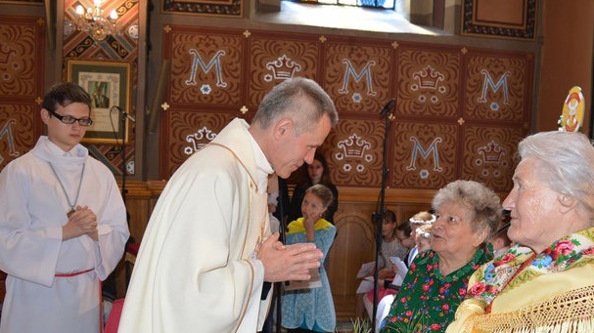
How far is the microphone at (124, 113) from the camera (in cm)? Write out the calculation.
Edge pixels: (114, 105), (134, 122)
Physical size across the line of sight ≈ 28.0 cm
Apparent size = √((134 − 114)² + (122 − 105)²) = 26 px
Focal length ≈ 640 px
Depth = focal length × physical size / apparent size = 640 × 28.0 / 26 = 689.2 cm
